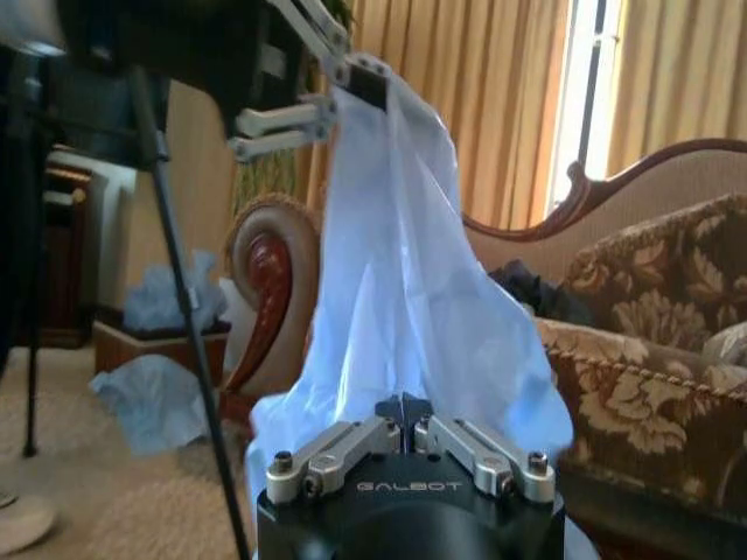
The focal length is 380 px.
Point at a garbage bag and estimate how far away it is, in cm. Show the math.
Position in the image: (154, 399)
Edges: (134, 360), (169, 449)
Size in the image = sqrt((169 - 134)^2 + (449 - 360)^2) = 96 px
True size: about 29.0 cm
Depth = focal length * true size / size in the image = 380 * 29.0 / 96 = 114.8 cm
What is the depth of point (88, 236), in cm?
195.4
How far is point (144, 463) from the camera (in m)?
1.057
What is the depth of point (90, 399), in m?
1.342
